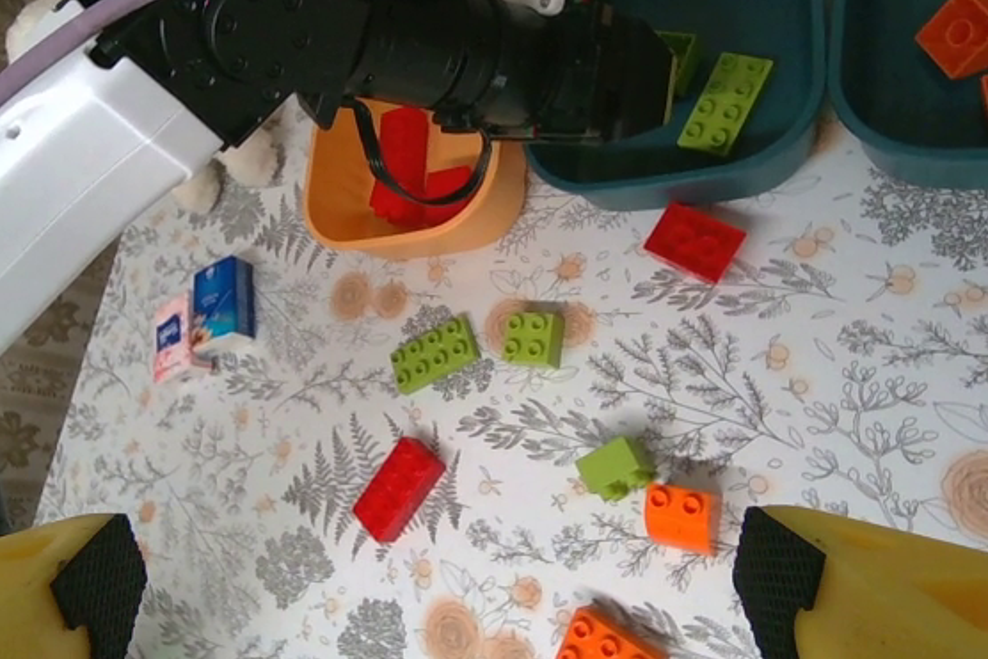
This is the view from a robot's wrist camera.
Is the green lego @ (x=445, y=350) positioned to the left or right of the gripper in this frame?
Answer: For the green lego @ (x=445, y=350), it's right.
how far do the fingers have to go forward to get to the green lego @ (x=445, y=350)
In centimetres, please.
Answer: I'd say 33.8cm.
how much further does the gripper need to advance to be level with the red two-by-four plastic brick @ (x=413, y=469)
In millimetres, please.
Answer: Roughly 284mm ahead of the tips.
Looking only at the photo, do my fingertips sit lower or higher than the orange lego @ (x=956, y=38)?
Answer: In the photo, the fingertips appear lower than the orange lego @ (x=956, y=38).
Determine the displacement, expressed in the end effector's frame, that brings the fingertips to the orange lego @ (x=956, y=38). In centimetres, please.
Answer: Move 26.6cm to the right, 3.5cm up and 29.3cm forward.
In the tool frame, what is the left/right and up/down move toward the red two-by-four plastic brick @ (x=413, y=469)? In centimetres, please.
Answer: Go 1.1cm to the left and 22.9cm down.
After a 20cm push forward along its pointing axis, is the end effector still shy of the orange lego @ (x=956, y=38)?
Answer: yes
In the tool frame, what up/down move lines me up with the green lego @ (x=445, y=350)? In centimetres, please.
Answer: The gripper's vertical error to the green lego @ (x=445, y=350), expressed in its own frame, is 17.3cm down.
